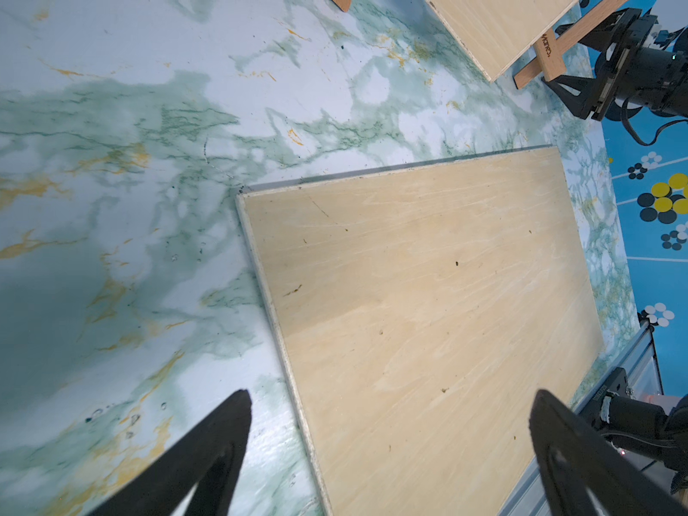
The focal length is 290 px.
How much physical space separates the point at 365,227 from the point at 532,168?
0.288m

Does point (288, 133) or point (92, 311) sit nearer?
point (92, 311)

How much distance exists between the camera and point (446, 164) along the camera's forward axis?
26.8cm

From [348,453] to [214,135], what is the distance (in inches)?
7.95

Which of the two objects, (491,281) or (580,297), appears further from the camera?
(580,297)

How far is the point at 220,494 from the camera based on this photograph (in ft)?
0.294

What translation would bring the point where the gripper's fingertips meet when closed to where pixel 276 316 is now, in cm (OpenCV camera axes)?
(-5.3, -1.4, 8.5)

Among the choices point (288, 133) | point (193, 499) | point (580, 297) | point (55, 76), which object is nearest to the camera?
point (193, 499)

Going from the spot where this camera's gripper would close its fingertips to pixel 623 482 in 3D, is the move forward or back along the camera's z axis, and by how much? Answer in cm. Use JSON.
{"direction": "back", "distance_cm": 4.1}

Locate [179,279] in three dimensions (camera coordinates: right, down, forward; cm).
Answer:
(-8.3, 0.9, 16.4)

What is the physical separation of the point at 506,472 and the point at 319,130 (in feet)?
1.104

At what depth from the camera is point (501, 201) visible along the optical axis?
1.014ft

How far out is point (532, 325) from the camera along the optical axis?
12.52 inches

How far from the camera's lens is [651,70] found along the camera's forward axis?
0.912 ft

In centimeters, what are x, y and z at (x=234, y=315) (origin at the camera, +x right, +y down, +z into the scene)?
(-5.9, 2.9, 17.4)

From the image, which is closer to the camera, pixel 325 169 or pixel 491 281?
pixel 325 169

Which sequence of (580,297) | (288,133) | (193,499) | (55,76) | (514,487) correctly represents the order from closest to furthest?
(193,499), (55,76), (288,133), (514,487), (580,297)

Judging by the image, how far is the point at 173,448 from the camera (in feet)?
0.249

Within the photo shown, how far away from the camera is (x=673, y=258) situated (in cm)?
49.5

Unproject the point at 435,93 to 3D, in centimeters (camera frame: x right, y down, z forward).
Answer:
(9.3, -15.6, 27.4)

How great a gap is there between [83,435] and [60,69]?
15.2cm

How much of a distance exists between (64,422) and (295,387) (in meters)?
0.096

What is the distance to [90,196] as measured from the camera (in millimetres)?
150

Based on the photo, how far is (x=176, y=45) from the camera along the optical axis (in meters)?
0.170

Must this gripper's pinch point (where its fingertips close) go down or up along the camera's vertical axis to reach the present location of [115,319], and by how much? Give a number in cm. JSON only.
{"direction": "up", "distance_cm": 2.0}

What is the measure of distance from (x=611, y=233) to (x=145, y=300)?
71.7cm

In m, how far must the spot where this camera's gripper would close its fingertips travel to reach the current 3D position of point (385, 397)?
0.127
